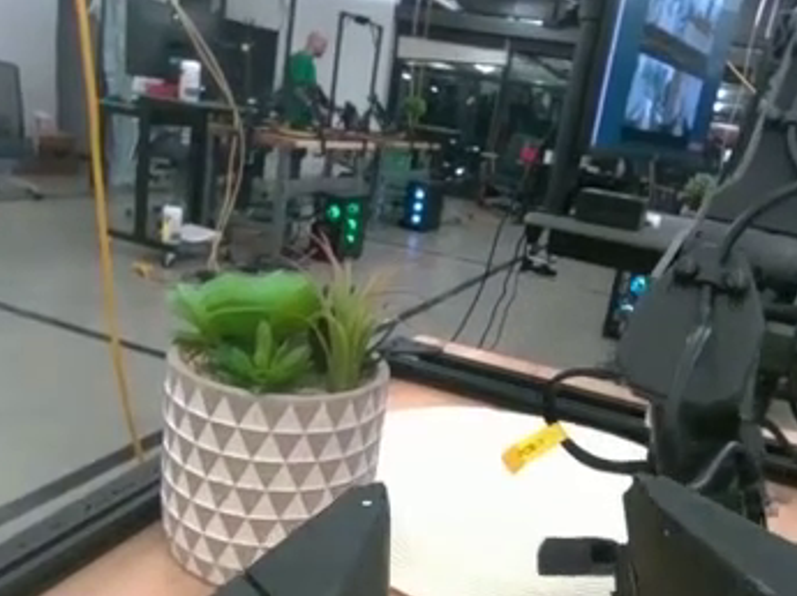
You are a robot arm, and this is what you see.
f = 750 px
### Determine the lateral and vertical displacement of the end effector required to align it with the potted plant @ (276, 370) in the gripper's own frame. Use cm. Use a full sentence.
To line the gripper up with the potted plant @ (276, 370) in its own frame, it should move 9.5 cm to the left and 8.1 cm down.

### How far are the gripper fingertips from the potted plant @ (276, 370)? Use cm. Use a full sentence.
The straight-line distance between the gripper tips and the potted plant @ (276, 370) is 30.6 cm.

